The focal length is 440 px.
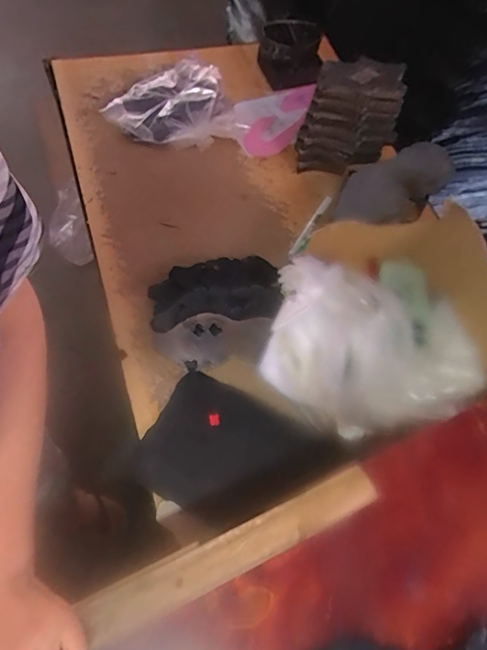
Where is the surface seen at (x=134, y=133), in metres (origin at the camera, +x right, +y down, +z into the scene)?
(-0.196, -0.346, 0.786)

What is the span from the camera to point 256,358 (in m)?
0.598

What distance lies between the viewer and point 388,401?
1.923 ft

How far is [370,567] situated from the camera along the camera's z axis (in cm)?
40.3

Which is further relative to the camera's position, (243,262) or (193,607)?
(243,262)

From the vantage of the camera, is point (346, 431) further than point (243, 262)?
No

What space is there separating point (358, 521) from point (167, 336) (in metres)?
0.340

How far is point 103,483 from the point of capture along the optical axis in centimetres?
115.4

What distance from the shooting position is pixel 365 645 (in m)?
0.361

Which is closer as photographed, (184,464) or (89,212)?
(184,464)

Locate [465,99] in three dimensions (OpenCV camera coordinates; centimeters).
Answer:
(43.2, -43.9, 84.8)

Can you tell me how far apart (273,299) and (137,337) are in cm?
20.5

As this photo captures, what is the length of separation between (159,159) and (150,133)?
0.047 meters

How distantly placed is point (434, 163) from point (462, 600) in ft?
2.078

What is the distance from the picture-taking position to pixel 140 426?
0.578m

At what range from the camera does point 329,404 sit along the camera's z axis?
1.797 ft

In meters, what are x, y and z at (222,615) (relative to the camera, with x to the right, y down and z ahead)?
(-0.018, 0.246, 0.368)

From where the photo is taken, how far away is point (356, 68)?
71.9 cm

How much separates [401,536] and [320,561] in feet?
0.291

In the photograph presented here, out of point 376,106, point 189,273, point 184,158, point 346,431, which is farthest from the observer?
point 184,158

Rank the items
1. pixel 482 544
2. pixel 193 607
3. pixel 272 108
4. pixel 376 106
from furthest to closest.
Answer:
pixel 272 108 → pixel 376 106 → pixel 482 544 → pixel 193 607

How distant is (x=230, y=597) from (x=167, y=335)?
34.1 cm

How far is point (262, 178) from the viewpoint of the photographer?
81.6 centimetres
